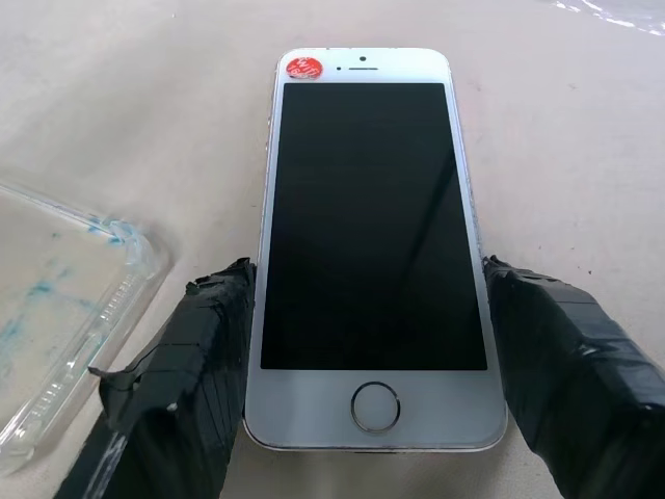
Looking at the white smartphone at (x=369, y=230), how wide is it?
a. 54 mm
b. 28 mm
a
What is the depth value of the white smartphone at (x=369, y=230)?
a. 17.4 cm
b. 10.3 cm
b
